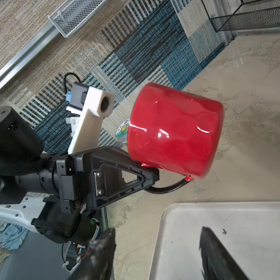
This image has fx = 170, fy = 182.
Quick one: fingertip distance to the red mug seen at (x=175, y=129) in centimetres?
The gap between the jaw tips and the red mug seen at (x=175, y=129) is about 8.8 cm.
